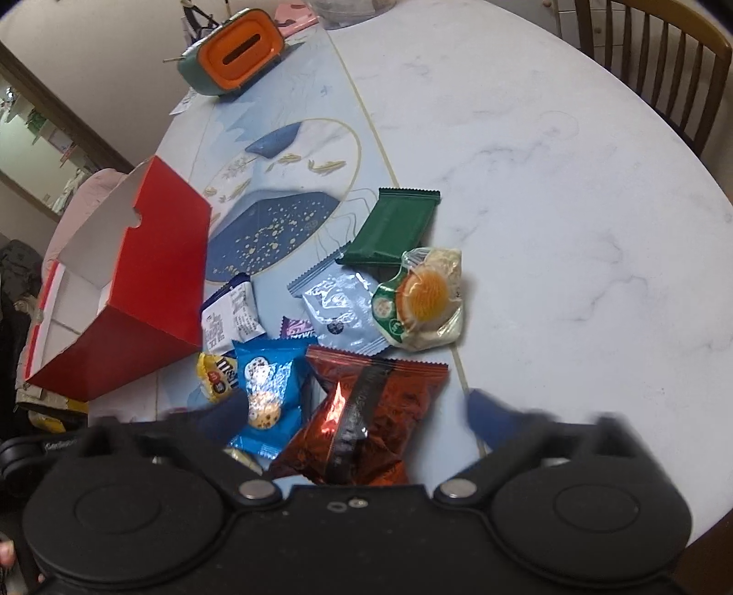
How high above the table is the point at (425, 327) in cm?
2.0 cm

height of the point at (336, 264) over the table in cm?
1.9 cm

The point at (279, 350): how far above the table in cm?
2.2 cm

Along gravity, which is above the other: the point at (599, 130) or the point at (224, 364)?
The point at (224, 364)

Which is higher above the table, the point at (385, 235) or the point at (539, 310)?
The point at (385, 235)

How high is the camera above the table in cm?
20.4 cm

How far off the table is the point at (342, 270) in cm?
1.9 cm

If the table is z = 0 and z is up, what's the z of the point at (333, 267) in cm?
1.9 cm

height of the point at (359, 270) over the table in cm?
1.6 cm

